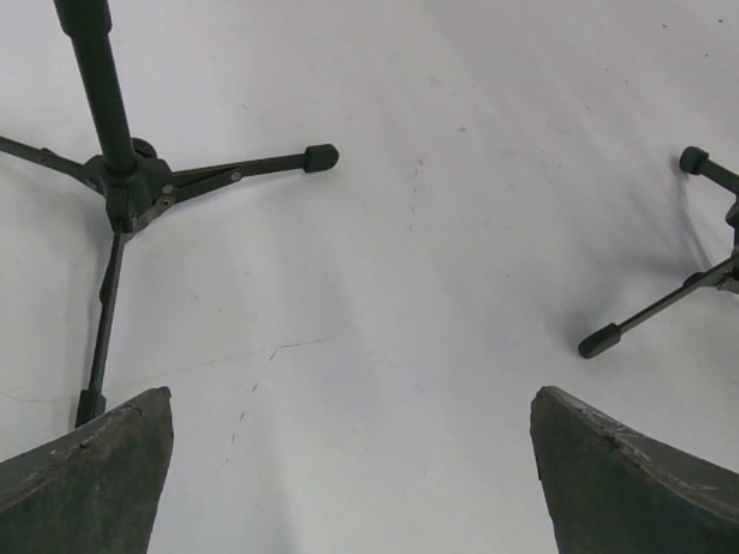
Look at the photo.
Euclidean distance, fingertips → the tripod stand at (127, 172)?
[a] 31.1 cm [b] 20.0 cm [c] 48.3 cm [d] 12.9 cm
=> [b] 20.0 cm
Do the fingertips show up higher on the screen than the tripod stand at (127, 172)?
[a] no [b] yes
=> [a] no
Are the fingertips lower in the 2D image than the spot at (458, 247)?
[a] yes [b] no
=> [a] yes
